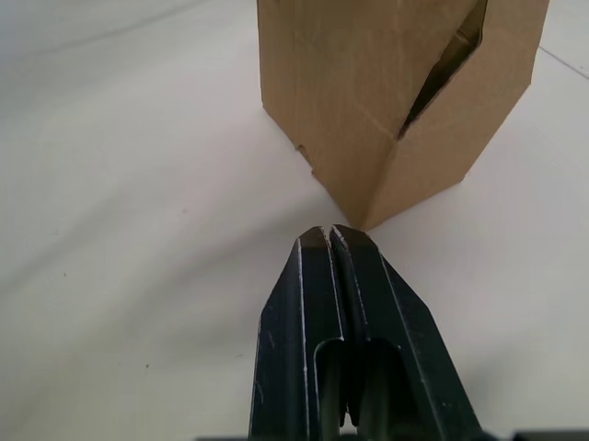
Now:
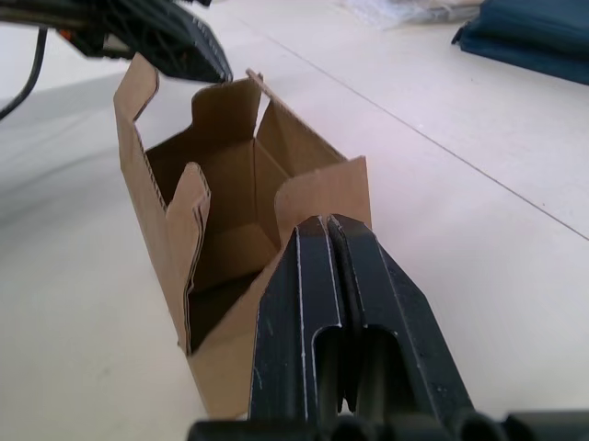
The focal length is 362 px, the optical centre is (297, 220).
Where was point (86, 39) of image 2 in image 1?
out of view
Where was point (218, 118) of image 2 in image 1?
out of view
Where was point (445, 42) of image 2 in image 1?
out of view
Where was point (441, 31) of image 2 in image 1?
out of view
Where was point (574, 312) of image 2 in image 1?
out of view
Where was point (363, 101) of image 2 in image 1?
out of view
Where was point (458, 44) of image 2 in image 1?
out of view
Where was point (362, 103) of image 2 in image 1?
out of view
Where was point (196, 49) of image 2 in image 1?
out of view
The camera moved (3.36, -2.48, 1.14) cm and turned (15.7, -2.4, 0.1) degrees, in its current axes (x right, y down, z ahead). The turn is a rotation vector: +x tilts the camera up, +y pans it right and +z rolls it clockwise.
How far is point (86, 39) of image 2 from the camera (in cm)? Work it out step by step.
Match in image 1: out of view, so can't triangulate
Depth ≈ 16.9 cm
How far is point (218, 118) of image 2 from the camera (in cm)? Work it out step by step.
Match in image 1: out of view, so can't triangulate
Depth ≈ 17.3 cm
